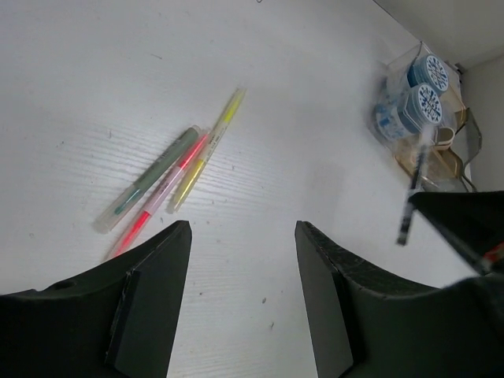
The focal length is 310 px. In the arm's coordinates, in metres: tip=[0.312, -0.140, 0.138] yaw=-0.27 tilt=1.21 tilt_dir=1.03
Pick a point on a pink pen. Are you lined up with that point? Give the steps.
Pink pen: pixel (176, 173)
Going straight down, the gripper lands at: (154, 243)
Gap right in the image ≈ 0.013 m
Gap up in the image ≈ 0.061 m
Image right, in the arm's axes = (cos(yaw), sin(yaw)) = (cos(-0.27), sin(-0.27)) = (0.964, -0.267)
Image up, in the arm's axes = (-sin(yaw), cos(yaw)) = (0.267, 0.964)
Move = gap right * image right + gap up * image up = 0.013 * (0.964, -0.267) + 0.061 * (0.267, 0.964) = (0.029, 0.055) m
Goal = tip + move = (0.312, -0.140) + (0.029, 0.055) = (0.341, -0.085) m
Length of the move = sqrt(0.029^2 + 0.055^2) = 0.062 m
Lined up (within 0.02 m)? 0.062 >= 0.02, so no
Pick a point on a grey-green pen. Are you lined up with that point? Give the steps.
Grey-green pen: pixel (114, 213)
Going straight down, the gripper lands at: (154, 243)
Gap right in the image ≈ -0.033 m
Gap up in the image ≈ 0.022 m
Image right, in the arm's axes = (cos(yaw), sin(yaw)) = (cos(-0.27), sin(-0.27)) = (0.964, -0.267)
Image up, in the arm's axes = (-sin(yaw), cos(yaw)) = (0.267, 0.964)
Move = gap right * image right + gap up * image up = -0.033 * (0.964, -0.267) + 0.022 * (0.267, 0.964) = (-0.026, 0.030) m
Goal = tip + move = (0.312, -0.140) + (-0.026, 0.030) = (0.286, -0.110) m
Length of the move = sqrt((-0.026)^2 + 0.030^2) = 0.040 m
Lined up (within 0.02 m)? 0.040 >= 0.02, so no
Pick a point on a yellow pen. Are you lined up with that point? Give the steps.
Yellow pen: pixel (191, 177)
Going straight down, the gripper lands at: (154, 243)
Gap right in the image ≈ 0.028 m
Gap up in the image ≈ 0.059 m
Image right, in the arm's axes = (cos(yaw), sin(yaw)) = (cos(-0.27), sin(-0.27)) = (0.964, -0.267)
Image up, in the arm's axes = (-sin(yaw), cos(yaw)) = (0.267, 0.964)
Move = gap right * image right + gap up * image up = 0.028 * (0.964, -0.267) + 0.059 * (0.267, 0.964) = (0.043, 0.049) m
Goal = tip + move = (0.312, -0.140) + (0.043, 0.049) = (0.355, -0.091) m
Length of the move = sqrt(0.043^2 + 0.049^2) = 0.065 m
Lined up (within 0.02 m)? 0.065 >= 0.02, so no
